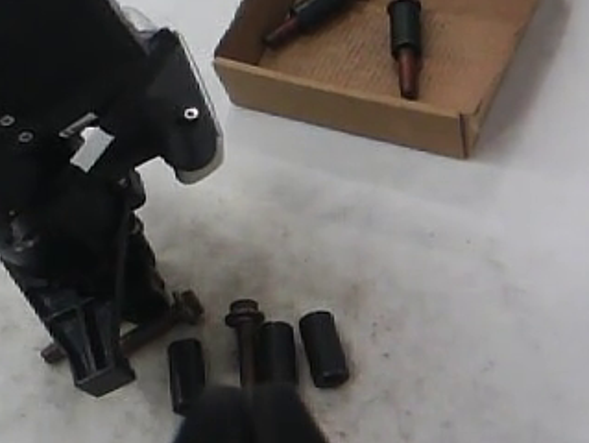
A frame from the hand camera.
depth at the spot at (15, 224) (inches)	14
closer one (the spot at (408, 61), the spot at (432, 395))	spot at (432, 395)
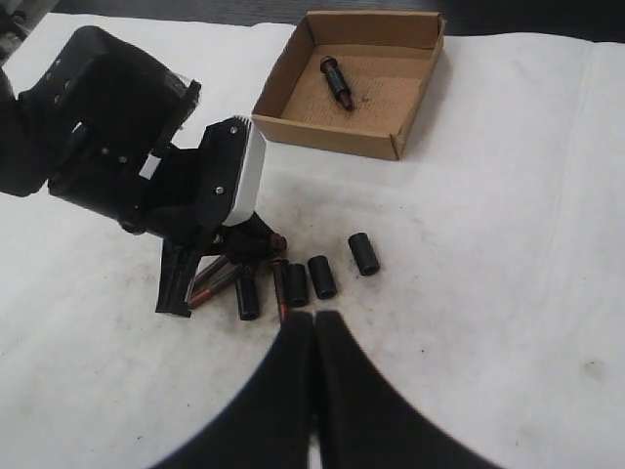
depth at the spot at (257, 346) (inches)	16
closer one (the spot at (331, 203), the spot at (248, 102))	spot at (331, 203)
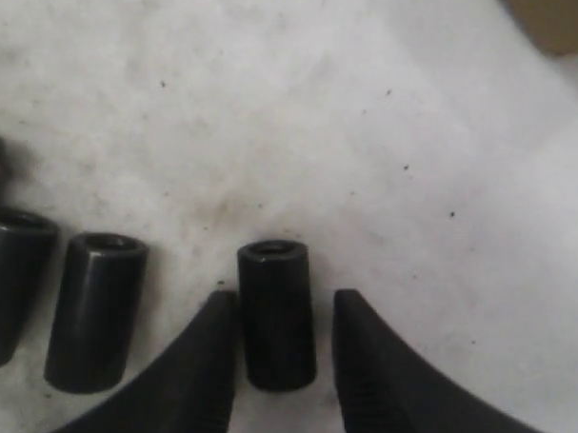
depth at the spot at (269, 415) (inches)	5
